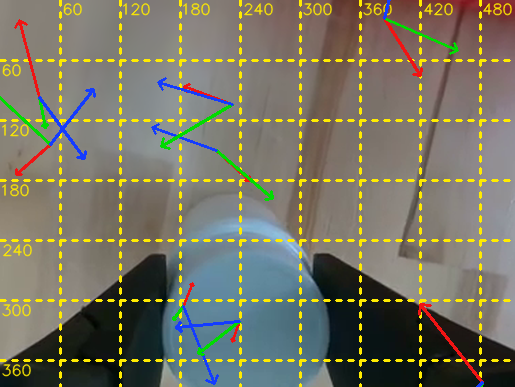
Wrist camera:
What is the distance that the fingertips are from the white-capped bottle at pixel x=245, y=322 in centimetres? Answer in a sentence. The gap between the jaw tips and the white-capped bottle at pixel x=245, y=322 is about 1.8 cm.
